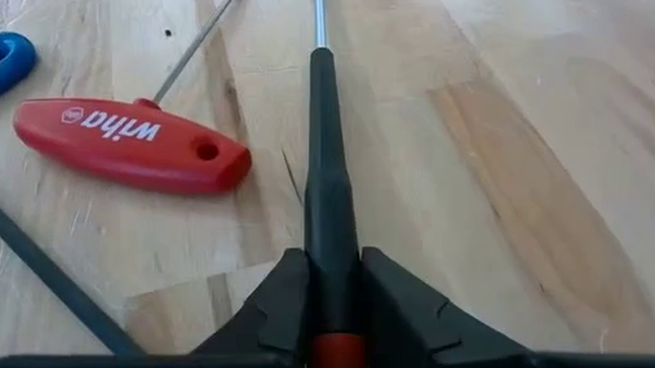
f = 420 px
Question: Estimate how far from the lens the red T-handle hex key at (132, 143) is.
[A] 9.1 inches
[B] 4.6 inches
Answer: B

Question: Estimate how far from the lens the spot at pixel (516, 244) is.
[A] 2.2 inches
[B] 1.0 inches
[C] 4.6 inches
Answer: C

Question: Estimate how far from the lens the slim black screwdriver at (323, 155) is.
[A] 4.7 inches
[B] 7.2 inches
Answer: A

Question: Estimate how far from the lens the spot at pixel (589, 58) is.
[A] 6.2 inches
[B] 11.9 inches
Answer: A

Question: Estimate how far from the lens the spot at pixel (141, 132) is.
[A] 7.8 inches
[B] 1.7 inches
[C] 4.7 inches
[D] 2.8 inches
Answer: C

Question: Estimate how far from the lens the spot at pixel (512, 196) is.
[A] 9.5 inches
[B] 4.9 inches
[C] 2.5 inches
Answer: B

